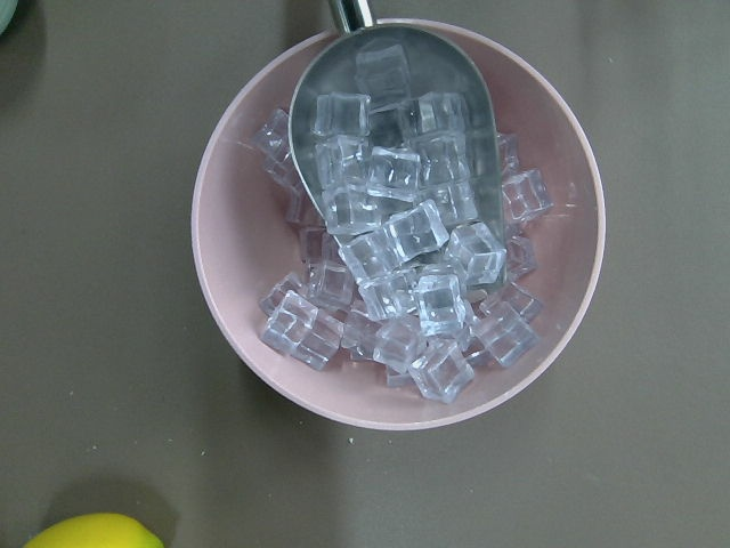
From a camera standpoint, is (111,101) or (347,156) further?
(111,101)

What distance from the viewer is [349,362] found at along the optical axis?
0.31 m

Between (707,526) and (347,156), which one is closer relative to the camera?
(347,156)

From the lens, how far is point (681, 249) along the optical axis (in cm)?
34.9

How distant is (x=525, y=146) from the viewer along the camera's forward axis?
29.9 cm

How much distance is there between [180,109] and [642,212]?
320 mm

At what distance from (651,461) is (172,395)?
12.60 inches

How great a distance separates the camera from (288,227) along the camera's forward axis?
13.30 inches

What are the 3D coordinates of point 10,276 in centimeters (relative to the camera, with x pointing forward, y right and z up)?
(36.0, -24.4, -0.3)

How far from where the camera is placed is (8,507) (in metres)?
0.35

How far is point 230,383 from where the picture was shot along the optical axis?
1.161ft

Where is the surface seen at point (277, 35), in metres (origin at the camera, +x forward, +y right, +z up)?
(0.362, -0.061, 0.162)

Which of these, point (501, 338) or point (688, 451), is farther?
point (688, 451)

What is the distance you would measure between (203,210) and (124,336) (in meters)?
0.15

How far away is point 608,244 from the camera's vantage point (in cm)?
35.1

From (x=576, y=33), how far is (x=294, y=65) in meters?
0.21

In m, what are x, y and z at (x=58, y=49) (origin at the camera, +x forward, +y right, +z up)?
(0.365, -0.214, 0.155)

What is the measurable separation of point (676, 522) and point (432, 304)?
0.779 feet

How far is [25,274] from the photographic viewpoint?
14.18 inches

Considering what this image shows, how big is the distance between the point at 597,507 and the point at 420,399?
0.532 feet

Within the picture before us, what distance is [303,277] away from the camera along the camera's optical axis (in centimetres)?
32.3
